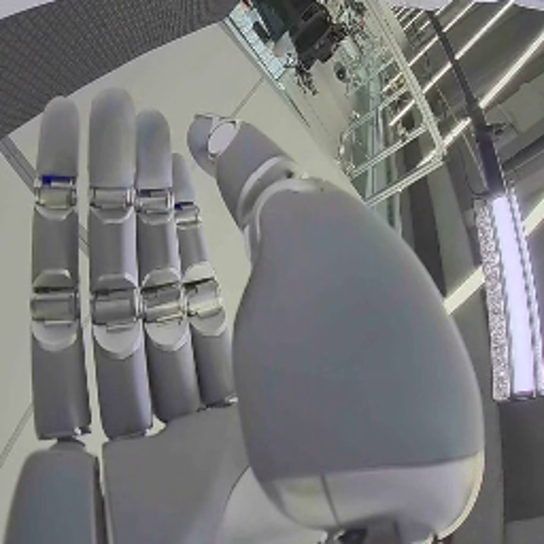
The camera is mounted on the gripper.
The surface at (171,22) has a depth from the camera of 395 millimeters.
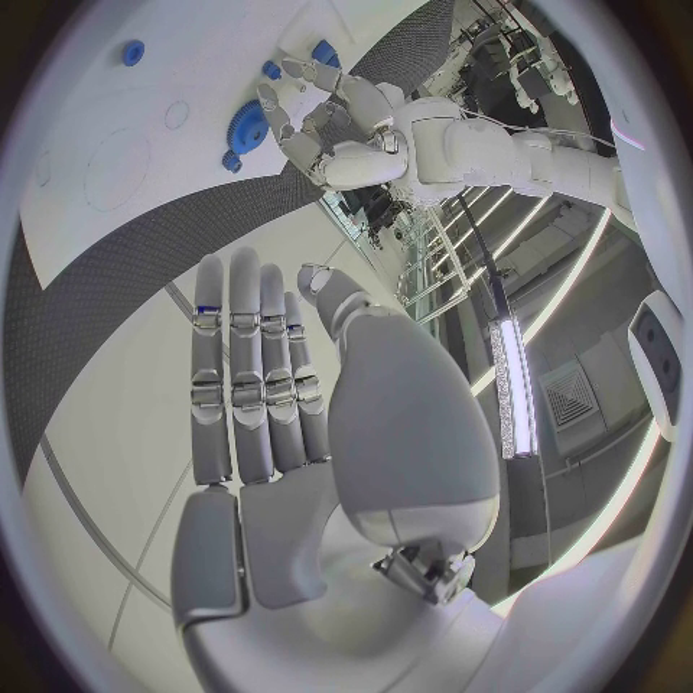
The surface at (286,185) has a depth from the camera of 383 millimeters.
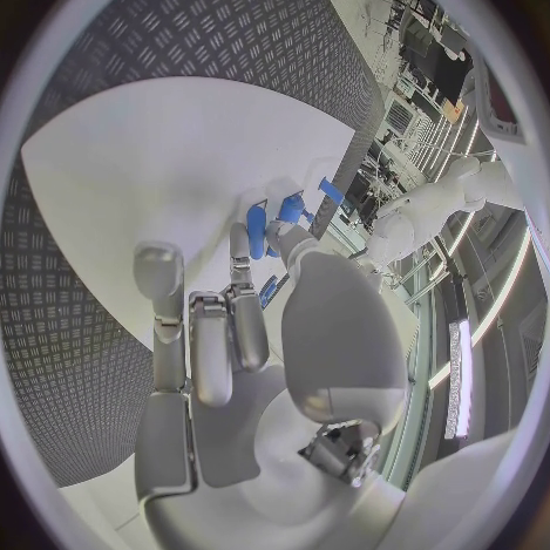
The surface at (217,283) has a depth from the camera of 160 millimeters.
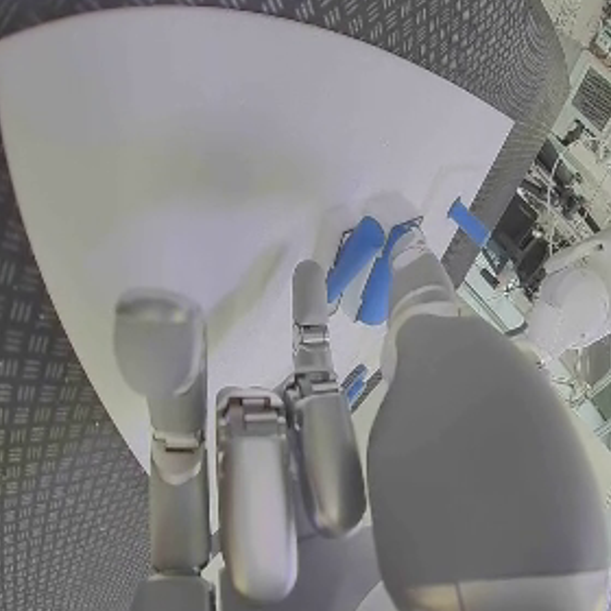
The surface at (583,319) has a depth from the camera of 249 millimeters.
